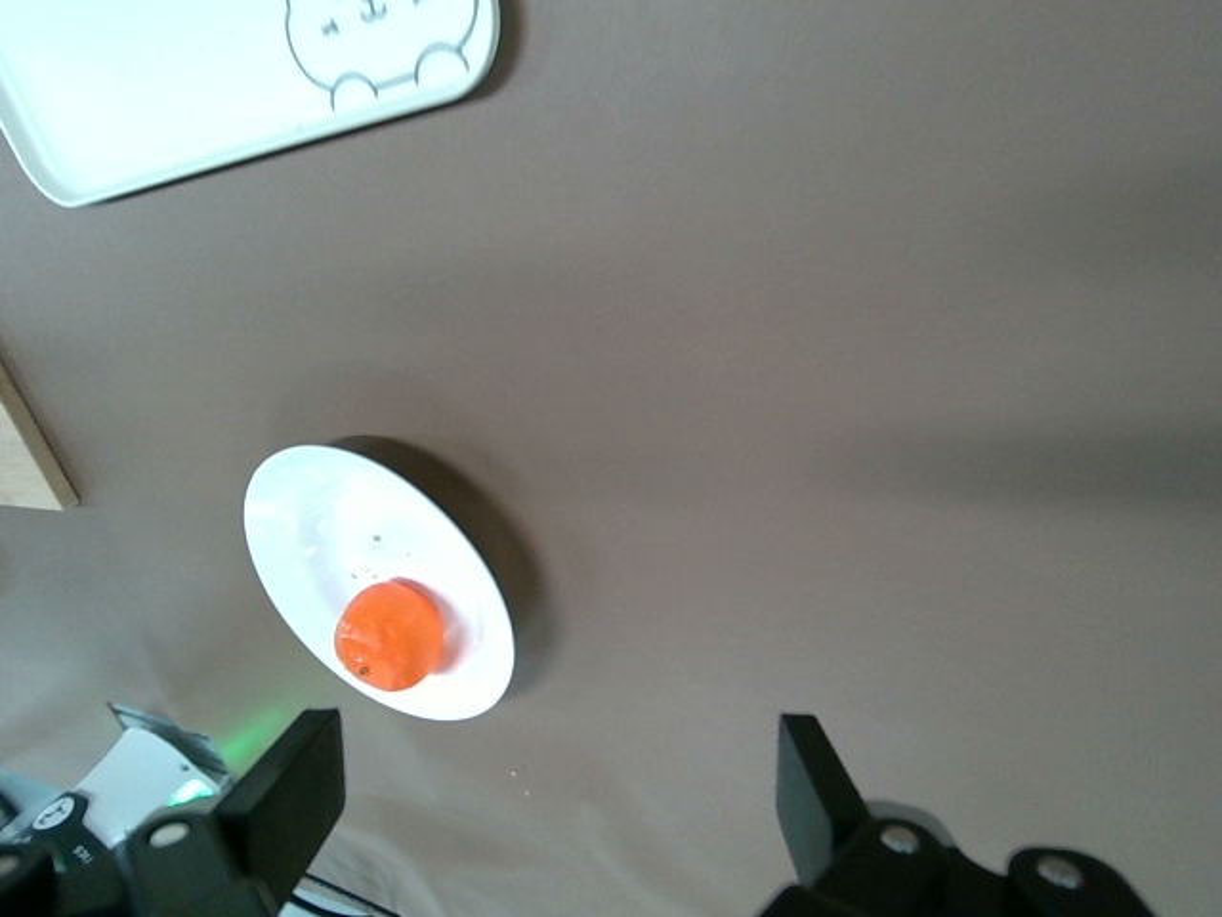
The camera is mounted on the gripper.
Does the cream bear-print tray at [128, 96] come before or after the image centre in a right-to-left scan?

after

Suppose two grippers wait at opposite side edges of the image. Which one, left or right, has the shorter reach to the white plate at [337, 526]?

left

